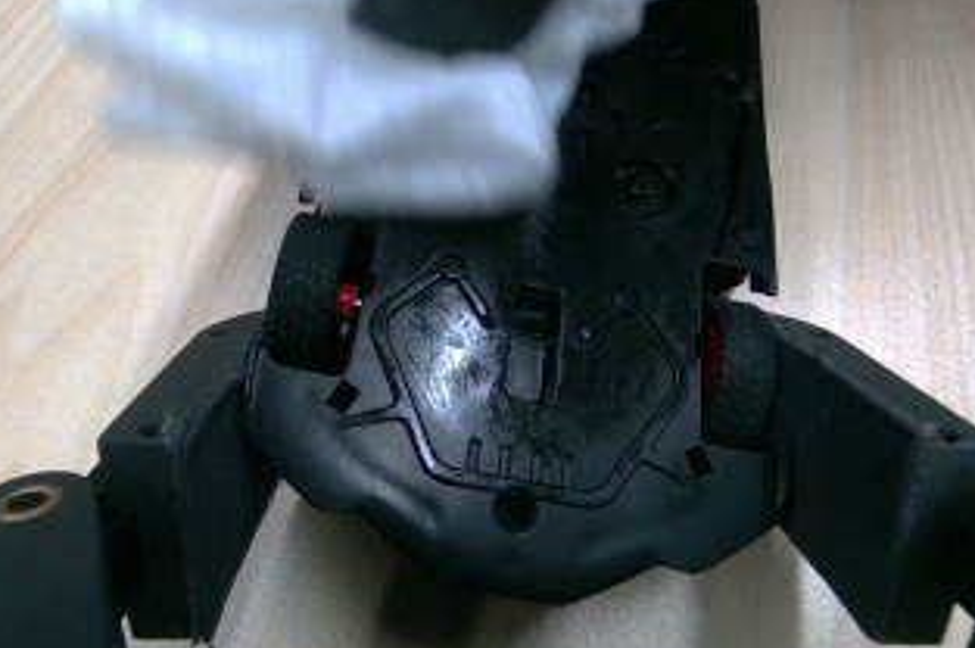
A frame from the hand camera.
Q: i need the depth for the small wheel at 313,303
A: About 7.9 cm.
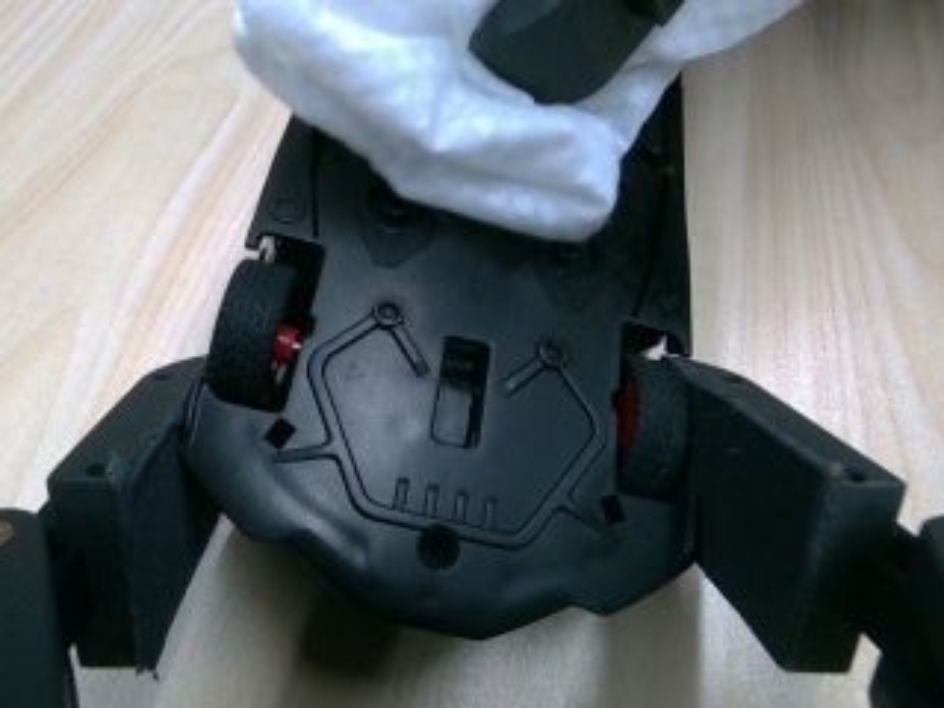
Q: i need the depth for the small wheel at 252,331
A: About 7.9 cm.
